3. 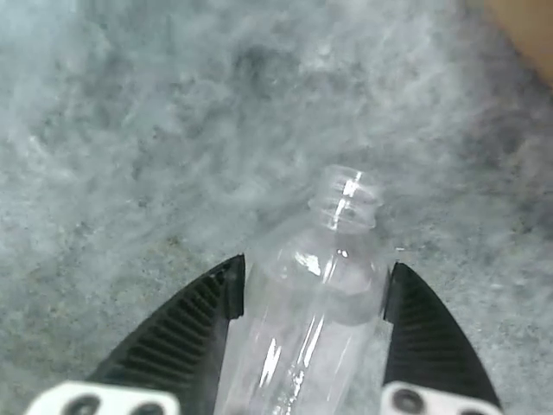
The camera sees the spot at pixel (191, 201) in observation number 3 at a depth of 129mm.
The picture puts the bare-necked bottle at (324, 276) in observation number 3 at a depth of 127mm.
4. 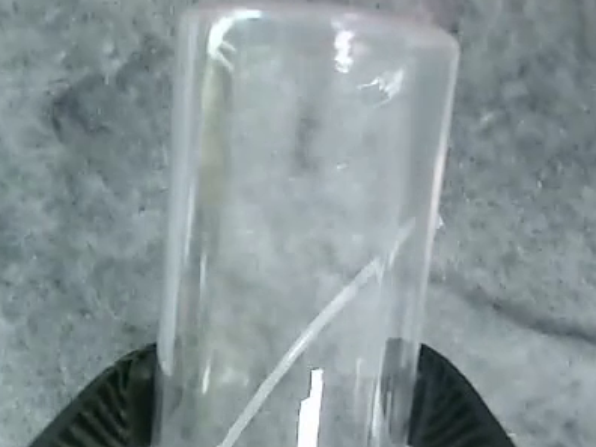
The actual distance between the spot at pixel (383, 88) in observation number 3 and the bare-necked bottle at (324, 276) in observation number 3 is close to 61mm.
